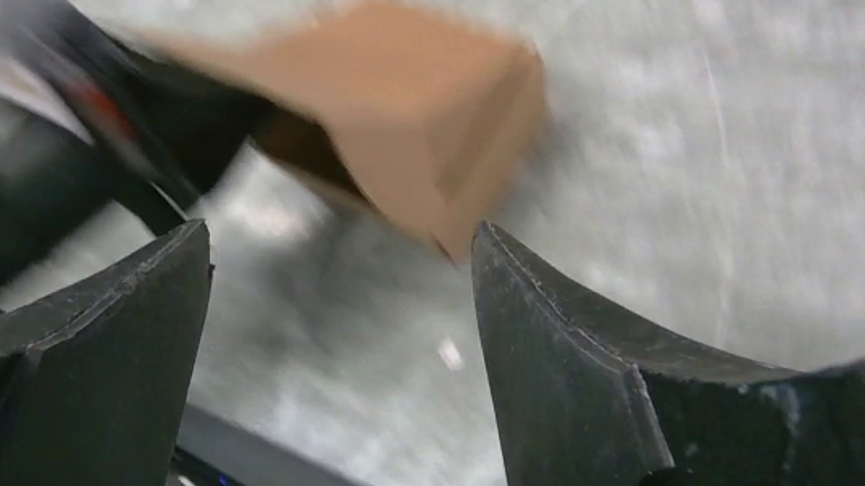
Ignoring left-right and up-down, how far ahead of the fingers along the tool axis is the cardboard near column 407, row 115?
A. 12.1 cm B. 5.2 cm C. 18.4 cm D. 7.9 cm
D.

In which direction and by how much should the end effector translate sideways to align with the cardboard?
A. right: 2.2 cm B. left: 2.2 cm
A.

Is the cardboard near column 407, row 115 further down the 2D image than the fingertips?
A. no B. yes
A.

